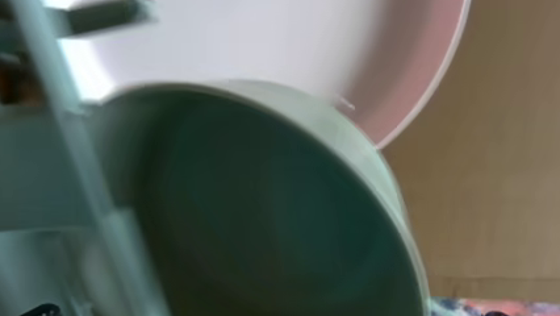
Prompt: Depth check: which is nearer the camera, point [456, 171] or point [142, 240]?
Response: point [142, 240]

Prompt: Depth order question: does point [179, 237] come after point [410, 162] going away from the camera? (Y/N)
Response: N

Prompt: If I'm looking through this camera, how far away is point [105, 263], in m? No need to be exact.
Response: 0.12m

Prompt: Need depth of point [448, 95] from the camera. I need it in m. No need to be exact.
Response: 0.65m

Prompt: Estimate, in the real 3D scene, the distance from point [471, 112] to point [105, 263]. I need it in m. No need to be exact.
Response: 0.63m

Prompt: If I'm looking through this camera, how far away is point [471, 112], in m? No need to be exact.
Response: 0.65m

